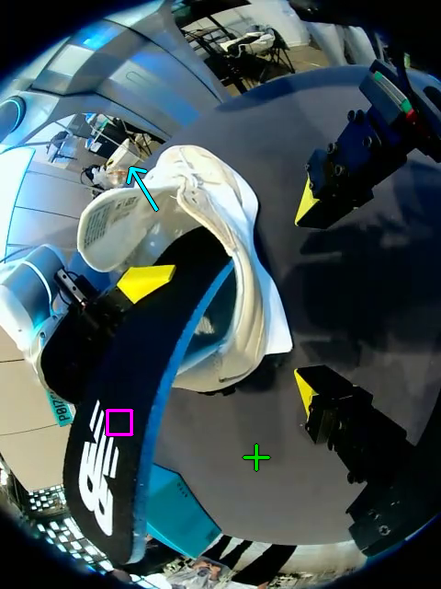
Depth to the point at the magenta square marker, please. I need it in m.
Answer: Around 0.057 meters.
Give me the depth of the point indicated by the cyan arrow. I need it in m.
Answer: Approximately 1.661 meters.
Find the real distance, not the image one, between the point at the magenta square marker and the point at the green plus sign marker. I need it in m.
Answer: Roughly 0.232 meters in a straight line.
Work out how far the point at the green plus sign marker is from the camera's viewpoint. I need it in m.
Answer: Close to 0.193 meters.
